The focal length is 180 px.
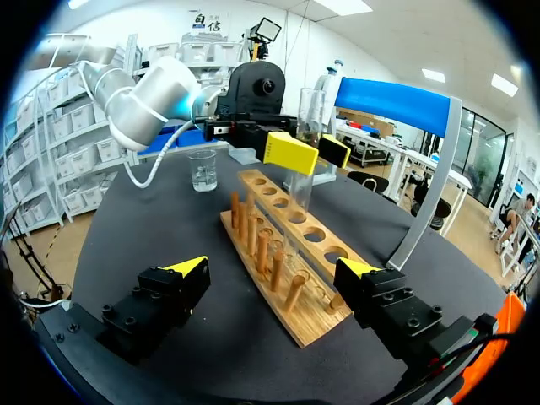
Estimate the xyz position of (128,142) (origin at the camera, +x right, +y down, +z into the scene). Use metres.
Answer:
(-0.240, -0.091, 0.212)

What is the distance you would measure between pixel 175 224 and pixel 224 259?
0.409 feet

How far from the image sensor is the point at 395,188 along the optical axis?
1561 millimetres

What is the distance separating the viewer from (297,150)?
0.442ft

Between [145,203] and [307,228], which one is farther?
[145,203]

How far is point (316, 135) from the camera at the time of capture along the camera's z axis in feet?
0.45

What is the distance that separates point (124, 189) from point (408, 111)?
655mm

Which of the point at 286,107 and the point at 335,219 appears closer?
the point at 335,219

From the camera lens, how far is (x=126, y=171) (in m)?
0.47

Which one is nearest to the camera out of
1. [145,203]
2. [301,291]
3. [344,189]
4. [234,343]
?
[234,343]

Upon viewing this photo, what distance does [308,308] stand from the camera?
161 mm

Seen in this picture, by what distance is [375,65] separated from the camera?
9.638 ft

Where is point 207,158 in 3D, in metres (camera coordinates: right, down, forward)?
(-0.139, -0.081, 0.350)

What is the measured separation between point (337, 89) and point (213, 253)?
358 mm

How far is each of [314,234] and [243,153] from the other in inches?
13.54

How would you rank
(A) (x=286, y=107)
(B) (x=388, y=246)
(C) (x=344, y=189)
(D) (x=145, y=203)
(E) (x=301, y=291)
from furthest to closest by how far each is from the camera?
1. (A) (x=286, y=107)
2. (C) (x=344, y=189)
3. (D) (x=145, y=203)
4. (B) (x=388, y=246)
5. (E) (x=301, y=291)

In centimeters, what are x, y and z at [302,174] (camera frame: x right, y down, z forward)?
(2.5, -2.0, 15.4)

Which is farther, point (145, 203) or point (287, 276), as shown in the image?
point (145, 203)

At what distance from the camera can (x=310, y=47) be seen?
2107 millimetres

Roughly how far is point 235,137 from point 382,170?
363.6cm

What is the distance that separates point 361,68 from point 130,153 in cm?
437.5

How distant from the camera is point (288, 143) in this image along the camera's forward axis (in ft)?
0.44

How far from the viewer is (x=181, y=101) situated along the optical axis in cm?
24.2
